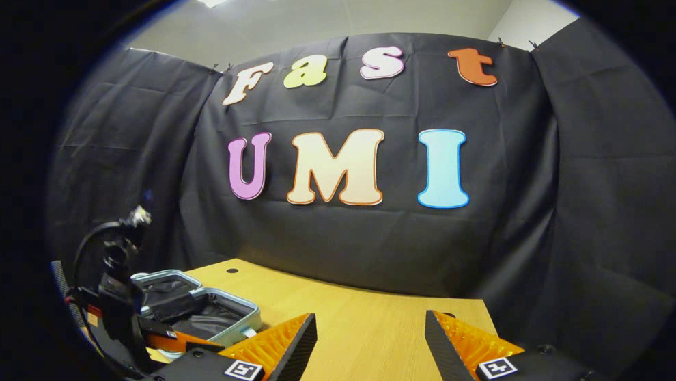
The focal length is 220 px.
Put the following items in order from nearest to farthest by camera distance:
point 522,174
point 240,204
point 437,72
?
point 522,174 → point 437,72 → point 240,204

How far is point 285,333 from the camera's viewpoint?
0.108 metres

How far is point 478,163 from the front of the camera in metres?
0.608

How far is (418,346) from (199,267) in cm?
114.7

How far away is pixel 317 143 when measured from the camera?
31.49 inches

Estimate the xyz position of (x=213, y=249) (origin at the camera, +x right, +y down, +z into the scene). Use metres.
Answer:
(-0.666, 0.313, 0.973)

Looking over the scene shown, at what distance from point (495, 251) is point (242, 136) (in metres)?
1.169

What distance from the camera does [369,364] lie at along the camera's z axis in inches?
12.41

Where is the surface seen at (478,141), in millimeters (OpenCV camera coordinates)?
(463, -208, 617)

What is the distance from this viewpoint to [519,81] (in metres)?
0.565

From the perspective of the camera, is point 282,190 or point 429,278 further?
point 282,190

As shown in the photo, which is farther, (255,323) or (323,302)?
(323,302)

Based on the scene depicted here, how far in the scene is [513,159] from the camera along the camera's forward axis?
1.846 ft

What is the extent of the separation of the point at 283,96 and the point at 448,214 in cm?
88.9

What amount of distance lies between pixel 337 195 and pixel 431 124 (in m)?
0.435

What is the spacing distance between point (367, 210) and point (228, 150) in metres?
0.743

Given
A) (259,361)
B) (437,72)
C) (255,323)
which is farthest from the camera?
(437,72)

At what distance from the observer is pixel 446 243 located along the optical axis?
617 millimetres

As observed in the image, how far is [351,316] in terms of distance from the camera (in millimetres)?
523

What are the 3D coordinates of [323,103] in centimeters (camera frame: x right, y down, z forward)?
(-7.1, -40.2, 83.1)

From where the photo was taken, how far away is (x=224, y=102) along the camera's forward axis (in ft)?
3.455

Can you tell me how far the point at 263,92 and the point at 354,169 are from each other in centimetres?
69.4

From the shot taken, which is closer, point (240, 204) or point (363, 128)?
point (363, 128)
